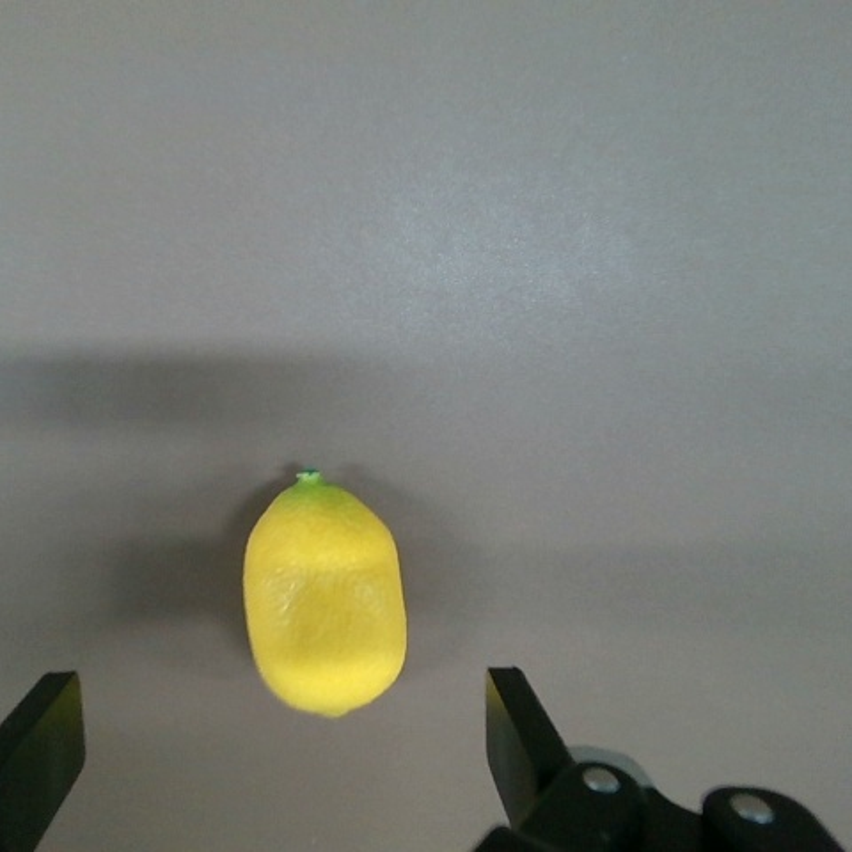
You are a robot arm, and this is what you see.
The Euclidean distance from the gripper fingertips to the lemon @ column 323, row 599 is 7.3 centimeters.
